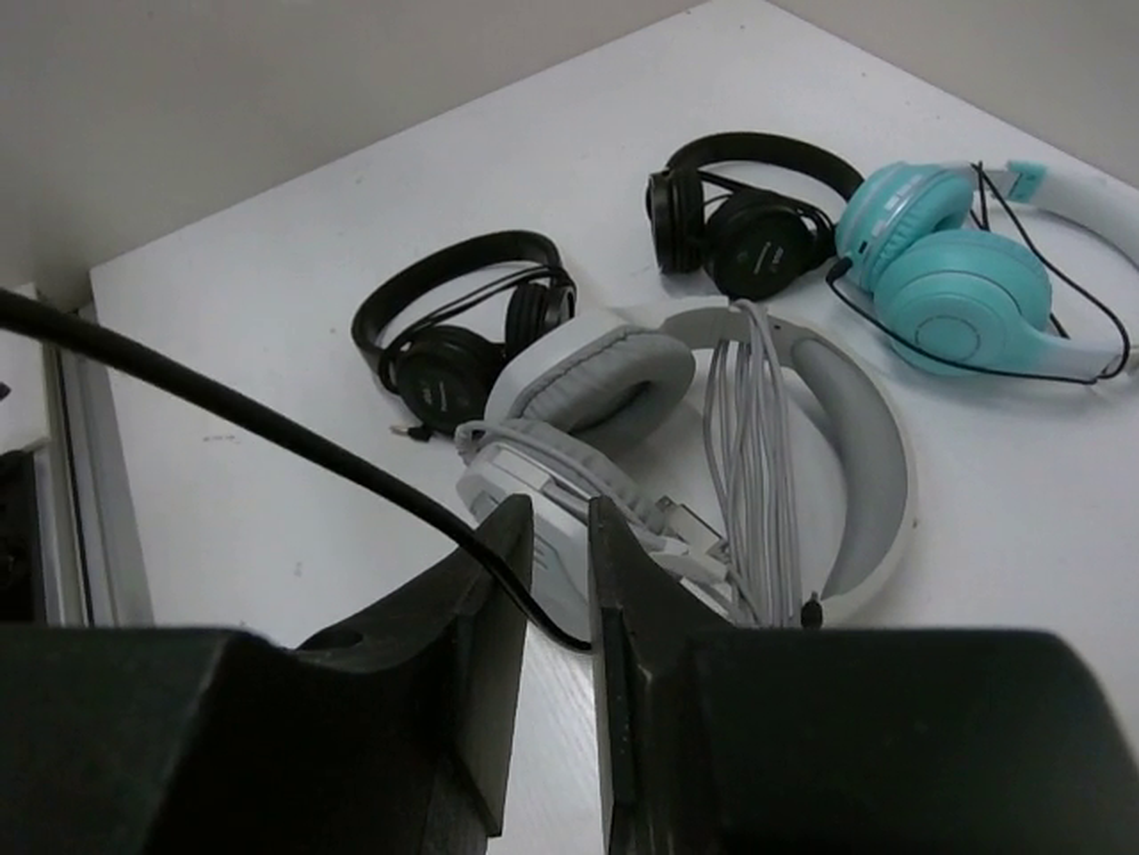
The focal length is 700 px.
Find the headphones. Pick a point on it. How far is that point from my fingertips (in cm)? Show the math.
Where the fingertips would meet: at (557, 512), depth ~ 14.9 cm
Headphones: at (440, 366), depth ~ 39.7 cm
Forward = object depth - fingertip depth = 39.7 - 14.9 = 24.8 cm
Right of the fingertips ~ -7.6 cm
Down from the fingertips ~ -5.1 cm
Total distance = sqrt(forward**2 + right**2 + down**2) = sqrt(24.8**2 + (-7.6)**2 + (-5.1)**2) = 26.4 cm
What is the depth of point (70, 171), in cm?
53.6
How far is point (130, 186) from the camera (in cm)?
56.4
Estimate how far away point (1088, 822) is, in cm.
2.8
